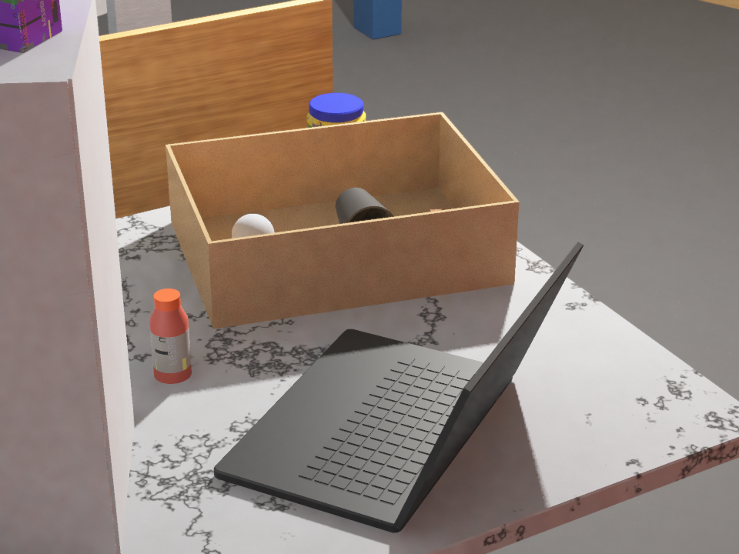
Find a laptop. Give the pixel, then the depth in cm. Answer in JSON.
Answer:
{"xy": [379, 420], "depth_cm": 167.8}

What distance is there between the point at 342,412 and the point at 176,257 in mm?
449

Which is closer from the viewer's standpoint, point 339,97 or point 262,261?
point 262,261

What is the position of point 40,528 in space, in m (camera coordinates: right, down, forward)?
(-0.319, 0.244, 1.462)

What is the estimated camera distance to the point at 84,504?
4.763 feet

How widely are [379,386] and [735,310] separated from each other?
170.0 centimetres

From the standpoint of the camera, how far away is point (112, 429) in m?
1.456

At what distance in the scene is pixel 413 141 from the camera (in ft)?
7.114

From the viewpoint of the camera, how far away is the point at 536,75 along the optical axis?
4428mm

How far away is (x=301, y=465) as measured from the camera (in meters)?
1.607

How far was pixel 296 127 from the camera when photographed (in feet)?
8.165

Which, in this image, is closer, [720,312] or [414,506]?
[414,506]

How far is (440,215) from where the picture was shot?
6.199 feet

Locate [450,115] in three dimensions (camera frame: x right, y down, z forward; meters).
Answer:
(0.225, -0.448, 4.174)

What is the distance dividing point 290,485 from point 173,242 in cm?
59.1

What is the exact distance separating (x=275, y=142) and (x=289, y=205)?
0.101 meters

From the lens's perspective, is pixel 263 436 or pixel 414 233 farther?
pixel 414 233

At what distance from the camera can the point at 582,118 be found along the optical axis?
4.157 metres
